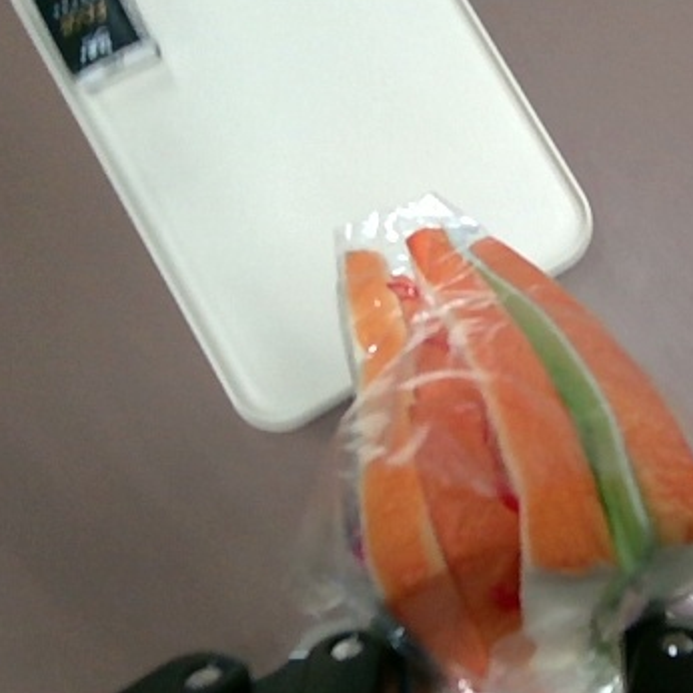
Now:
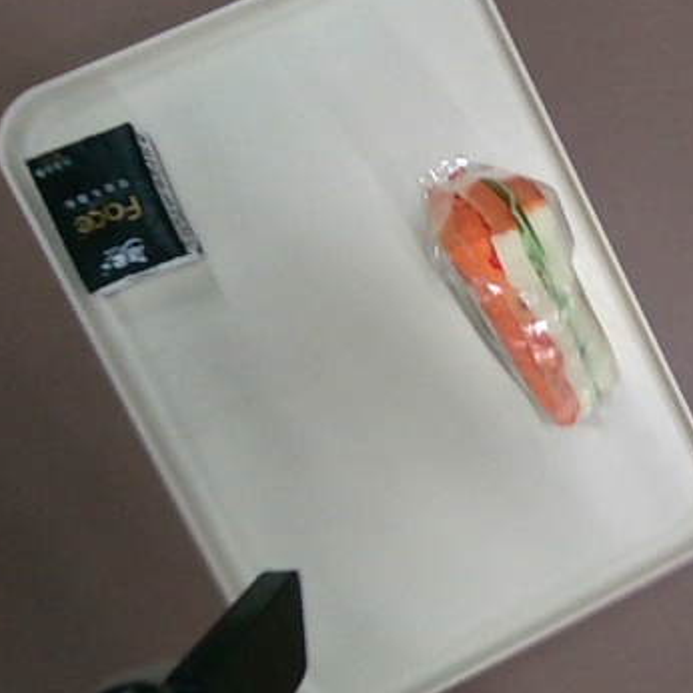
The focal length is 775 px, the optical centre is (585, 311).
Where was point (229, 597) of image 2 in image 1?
[188, 321]
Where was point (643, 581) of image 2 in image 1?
hidden
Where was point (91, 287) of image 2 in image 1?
[73, 72]
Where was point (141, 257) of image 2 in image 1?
[108, 49]
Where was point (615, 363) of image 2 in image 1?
[491, 113]
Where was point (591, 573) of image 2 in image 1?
hidden
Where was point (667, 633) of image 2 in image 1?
hidden
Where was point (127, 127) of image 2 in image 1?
out of view
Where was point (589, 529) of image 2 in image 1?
hidden
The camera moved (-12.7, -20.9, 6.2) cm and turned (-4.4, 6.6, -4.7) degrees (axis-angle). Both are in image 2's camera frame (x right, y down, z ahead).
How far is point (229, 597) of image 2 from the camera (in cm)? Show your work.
In image 1: (188, 321)
Lens distortion: small
With the camera's turn undone = (188, 321) rotated by (4.4, -6.6, 4.7) degrees = (69, 221)
Parallax in y = 221 - 597 = -376 px
Pixels from centre = 221 - 311 = -90 px
Depth = (focal length * move down - pixels from centre * move ahead) / parallax = (775 * (-20.9) - (-90) * 6.2) / (-376) = (-16197.5 - (-558)) / (-376) = -15639.5 / (-376) = 41.6 cm
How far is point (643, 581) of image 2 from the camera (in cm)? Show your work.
In image 1: hidden, so can't triangulate
Estimated depth: about 44.1 cm
